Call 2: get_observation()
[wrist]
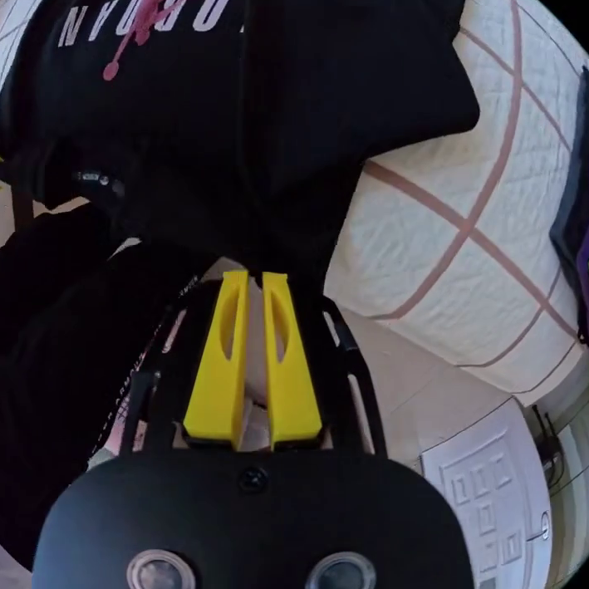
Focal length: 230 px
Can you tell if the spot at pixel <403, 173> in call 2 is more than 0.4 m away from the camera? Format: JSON {"value": false}
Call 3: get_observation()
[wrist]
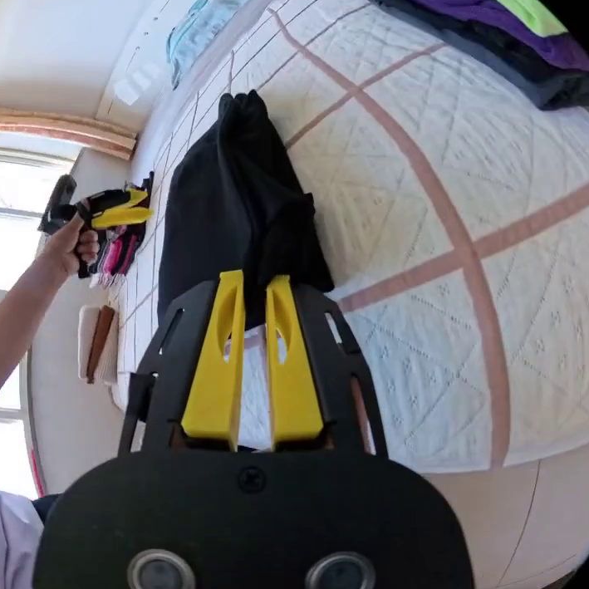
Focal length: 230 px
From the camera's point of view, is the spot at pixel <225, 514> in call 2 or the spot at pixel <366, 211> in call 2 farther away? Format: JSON {"value": "spot at pixel <366, 211> in call 2"}
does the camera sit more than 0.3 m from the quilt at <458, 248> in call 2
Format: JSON {"value": false}
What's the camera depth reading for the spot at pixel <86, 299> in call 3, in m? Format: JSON {"value_m": 0.924}
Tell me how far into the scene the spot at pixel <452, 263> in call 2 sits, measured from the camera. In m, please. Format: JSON {"value_m": 0.191}
